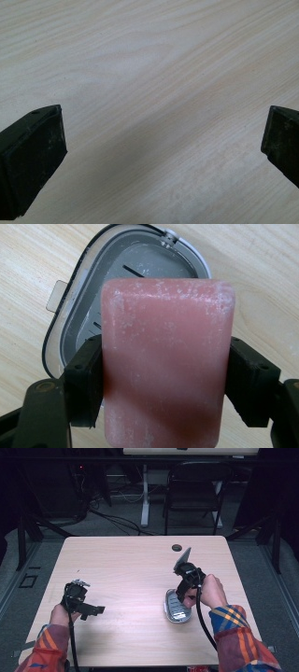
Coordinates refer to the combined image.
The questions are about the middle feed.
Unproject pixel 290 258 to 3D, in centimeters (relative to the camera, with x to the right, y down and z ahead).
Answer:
(11.5, -6.3, 16.8)

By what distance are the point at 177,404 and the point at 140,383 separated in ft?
0.055

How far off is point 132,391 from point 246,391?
43 mm

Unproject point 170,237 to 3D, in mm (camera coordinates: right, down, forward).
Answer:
(13, -59, 122)

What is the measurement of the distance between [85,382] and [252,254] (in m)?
0.168

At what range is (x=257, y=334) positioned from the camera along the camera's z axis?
0.186 m

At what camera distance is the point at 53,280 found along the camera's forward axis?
18.3cm

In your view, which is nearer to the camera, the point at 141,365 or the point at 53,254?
the point at 141,365

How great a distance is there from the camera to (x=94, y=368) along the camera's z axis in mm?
74

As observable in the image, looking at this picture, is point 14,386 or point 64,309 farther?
point 14,386

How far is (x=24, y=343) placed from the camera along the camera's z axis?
20.0 cm

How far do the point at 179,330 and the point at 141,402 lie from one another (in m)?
0.033

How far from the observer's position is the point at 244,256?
0.556 feet

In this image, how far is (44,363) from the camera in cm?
20.2

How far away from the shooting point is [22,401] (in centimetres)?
21.7

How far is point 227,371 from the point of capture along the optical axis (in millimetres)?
89

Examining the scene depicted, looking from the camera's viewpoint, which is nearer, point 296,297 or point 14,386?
point 296,297
